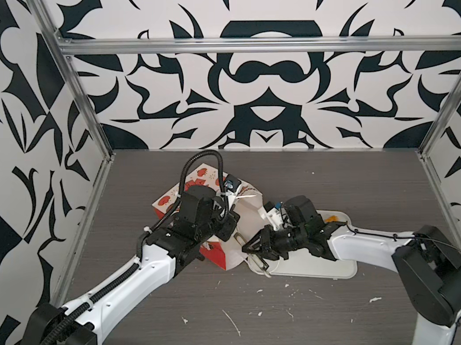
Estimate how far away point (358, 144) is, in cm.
126.4
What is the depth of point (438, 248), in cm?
52.3
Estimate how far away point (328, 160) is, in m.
1.27
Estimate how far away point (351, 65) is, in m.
1.03
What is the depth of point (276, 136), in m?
1.23
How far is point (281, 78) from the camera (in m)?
1.06
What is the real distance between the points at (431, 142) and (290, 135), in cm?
51.3
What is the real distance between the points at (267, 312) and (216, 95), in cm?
68.9
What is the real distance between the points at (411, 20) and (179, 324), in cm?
101.7
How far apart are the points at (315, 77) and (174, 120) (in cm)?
50.1
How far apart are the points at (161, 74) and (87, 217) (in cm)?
52.6
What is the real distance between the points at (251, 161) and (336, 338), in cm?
67.5
